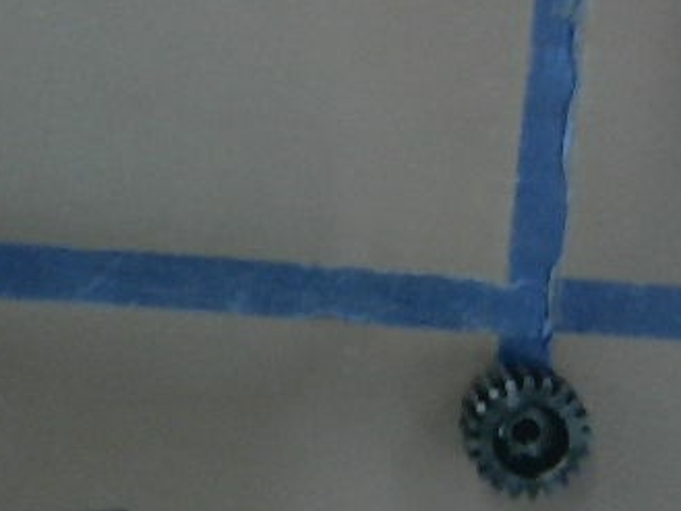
[INFO] breadth of the small black bearing gear near [524, 418]: 24 mm
